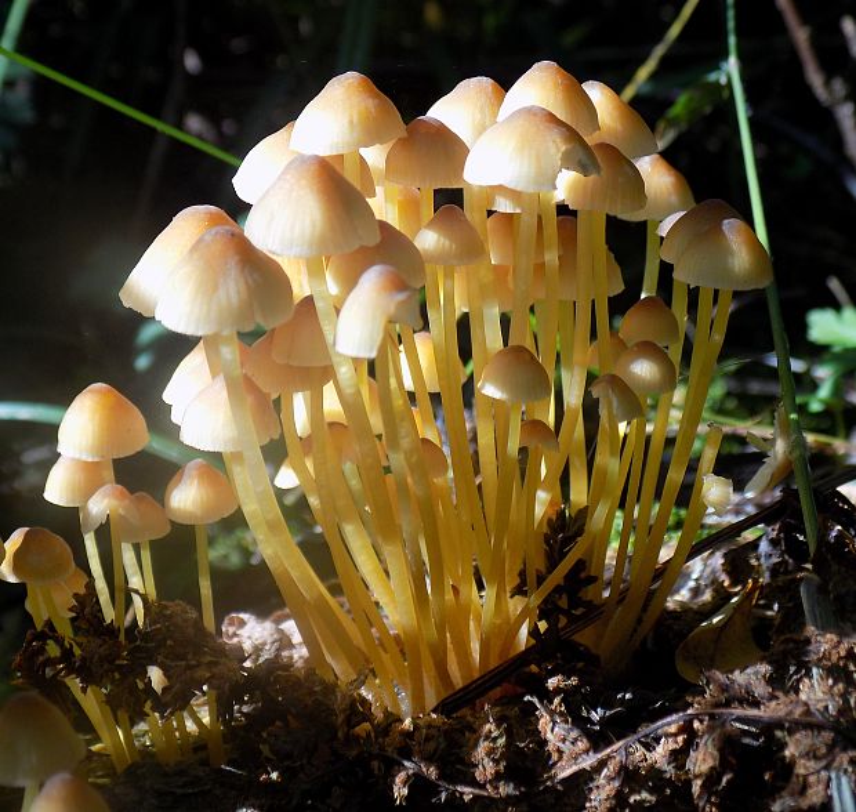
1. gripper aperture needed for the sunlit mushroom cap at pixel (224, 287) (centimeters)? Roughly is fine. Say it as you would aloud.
two centimetres
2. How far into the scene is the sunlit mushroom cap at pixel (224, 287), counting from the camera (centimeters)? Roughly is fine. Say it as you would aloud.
nineteen centimetres
